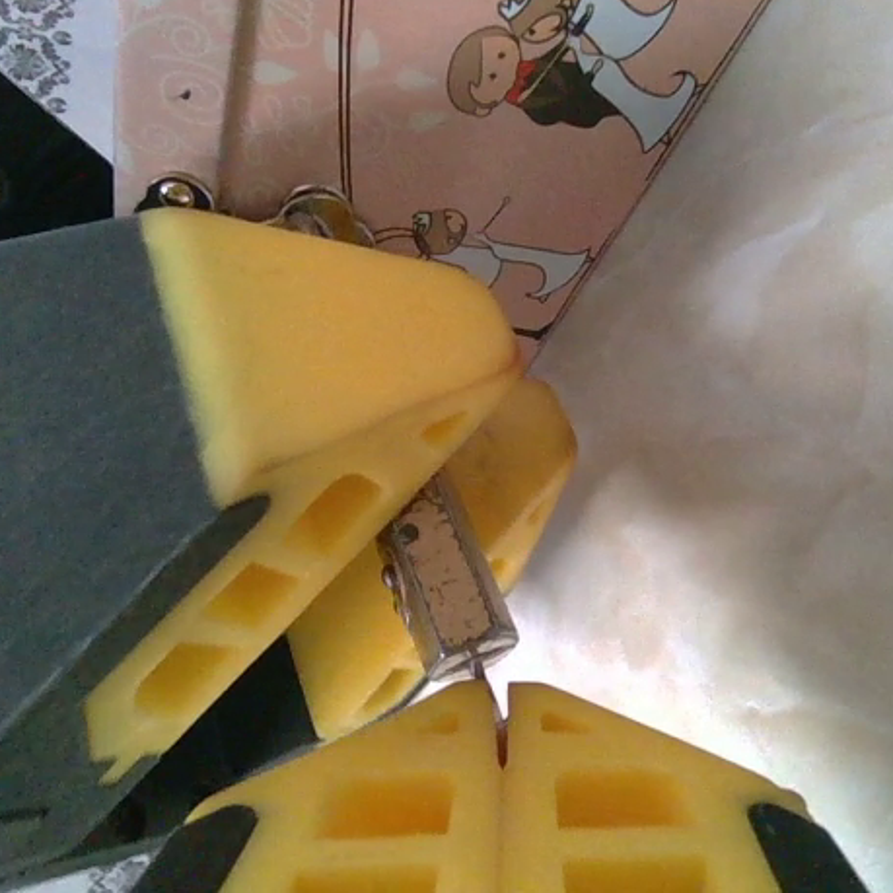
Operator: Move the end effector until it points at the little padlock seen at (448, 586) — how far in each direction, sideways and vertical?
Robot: 0.6 centimetres left and 1.7 centimetres up in the gripper frame.
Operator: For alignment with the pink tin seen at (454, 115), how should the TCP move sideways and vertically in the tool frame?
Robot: Translate 0.6 centimetres left and 6.5 centimetres up.
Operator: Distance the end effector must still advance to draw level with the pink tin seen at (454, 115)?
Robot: 5.9 centimetres from the fingertips.
